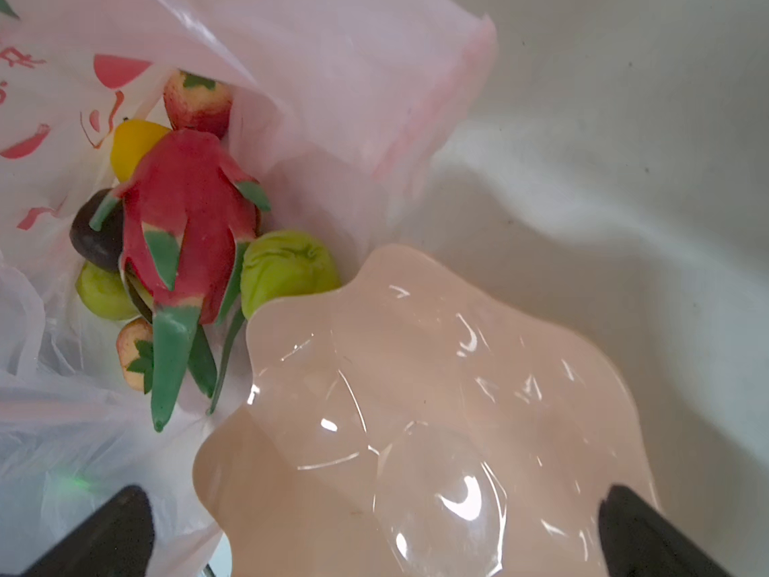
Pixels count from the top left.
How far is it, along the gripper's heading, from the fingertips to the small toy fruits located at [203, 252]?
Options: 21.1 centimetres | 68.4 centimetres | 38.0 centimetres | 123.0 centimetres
21.1 centimetres
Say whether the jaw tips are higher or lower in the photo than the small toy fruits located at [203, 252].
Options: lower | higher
lower
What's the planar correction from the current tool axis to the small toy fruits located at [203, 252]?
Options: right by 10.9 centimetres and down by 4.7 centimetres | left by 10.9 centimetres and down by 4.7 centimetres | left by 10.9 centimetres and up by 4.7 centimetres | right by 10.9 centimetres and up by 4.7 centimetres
left by 10.9 centimetres and down by 4.7 centimetres
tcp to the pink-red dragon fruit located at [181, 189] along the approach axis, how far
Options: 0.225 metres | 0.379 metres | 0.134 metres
0.225 metres
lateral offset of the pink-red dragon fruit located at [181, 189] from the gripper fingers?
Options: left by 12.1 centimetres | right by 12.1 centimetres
left by 12.1 centimetres
